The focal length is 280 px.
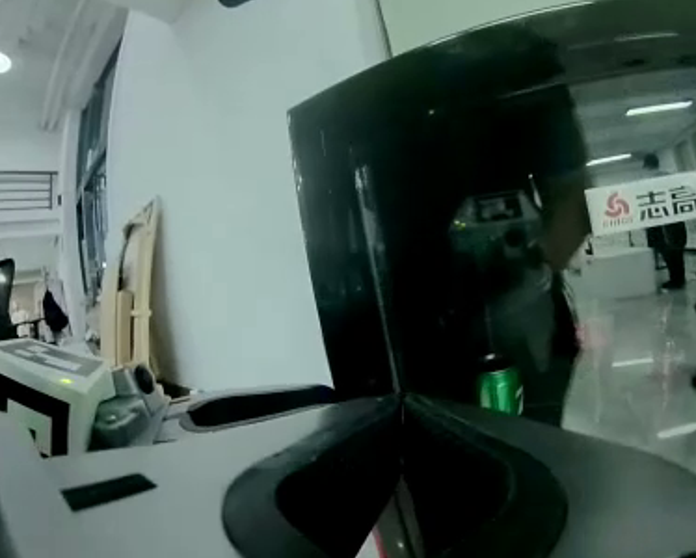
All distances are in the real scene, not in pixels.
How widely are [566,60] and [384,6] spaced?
1.194 m

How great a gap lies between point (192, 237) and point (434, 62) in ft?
4.649

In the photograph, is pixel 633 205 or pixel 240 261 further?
pixel 240 261

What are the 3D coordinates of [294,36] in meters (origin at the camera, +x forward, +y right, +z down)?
(0.864, -0.242, -0.904)

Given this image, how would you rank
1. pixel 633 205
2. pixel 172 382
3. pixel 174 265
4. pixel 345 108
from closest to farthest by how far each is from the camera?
pixel 633 205, pixel 345 108, pixel 174 265, pixel 172 382

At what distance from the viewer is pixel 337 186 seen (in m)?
0.165

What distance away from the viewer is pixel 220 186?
3.745ft

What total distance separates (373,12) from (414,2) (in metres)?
0.159

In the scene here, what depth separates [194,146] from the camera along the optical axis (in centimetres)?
123.4

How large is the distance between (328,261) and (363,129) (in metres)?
0.082

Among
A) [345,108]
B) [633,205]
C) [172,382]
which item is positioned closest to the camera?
[633,205]

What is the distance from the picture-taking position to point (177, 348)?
5.052ft

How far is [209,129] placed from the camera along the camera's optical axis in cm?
116.2

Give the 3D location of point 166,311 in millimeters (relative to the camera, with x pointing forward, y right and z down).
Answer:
(1545, -1052, 193)

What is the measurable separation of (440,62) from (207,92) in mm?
1492

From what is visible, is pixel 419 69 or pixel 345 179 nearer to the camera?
pixel 419 69

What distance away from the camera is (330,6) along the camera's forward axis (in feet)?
2.513

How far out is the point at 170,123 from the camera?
136.5cm

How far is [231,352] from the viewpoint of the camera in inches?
48.94

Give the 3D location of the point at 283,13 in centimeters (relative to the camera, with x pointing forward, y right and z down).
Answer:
(88.3, -31.5, -105.9)

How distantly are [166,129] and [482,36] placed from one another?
6.048 ft

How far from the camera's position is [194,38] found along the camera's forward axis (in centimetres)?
122.8

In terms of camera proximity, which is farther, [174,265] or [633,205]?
[174,265]
